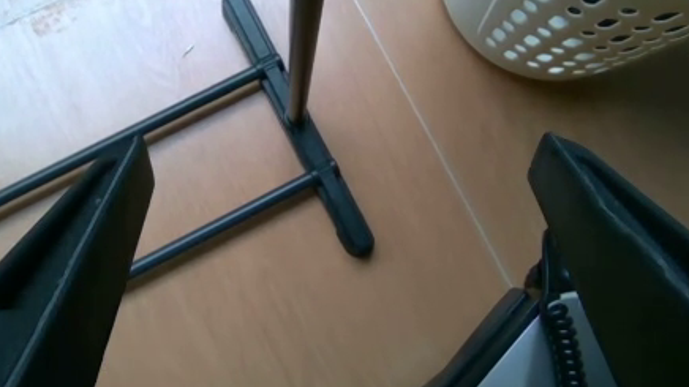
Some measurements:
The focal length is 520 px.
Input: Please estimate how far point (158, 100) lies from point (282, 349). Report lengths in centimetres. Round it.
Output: 37 cm
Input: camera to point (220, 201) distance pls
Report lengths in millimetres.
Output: 689 mm
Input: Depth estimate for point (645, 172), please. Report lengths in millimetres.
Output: 746 mm
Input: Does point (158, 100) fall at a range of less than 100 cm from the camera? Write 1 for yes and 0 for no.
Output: 1
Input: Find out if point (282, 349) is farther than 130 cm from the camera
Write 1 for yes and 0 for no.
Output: 0
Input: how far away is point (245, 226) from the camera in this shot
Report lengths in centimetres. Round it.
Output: 69 cm
